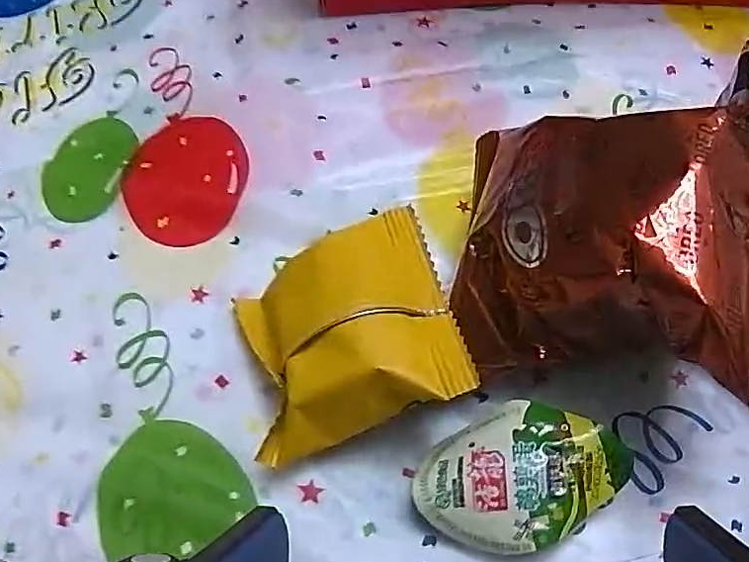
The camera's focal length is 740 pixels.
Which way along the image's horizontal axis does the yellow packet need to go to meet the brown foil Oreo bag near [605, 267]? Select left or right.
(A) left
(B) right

(B)

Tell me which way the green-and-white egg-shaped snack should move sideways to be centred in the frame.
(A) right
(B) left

(B)

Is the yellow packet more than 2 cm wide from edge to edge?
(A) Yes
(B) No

(A)

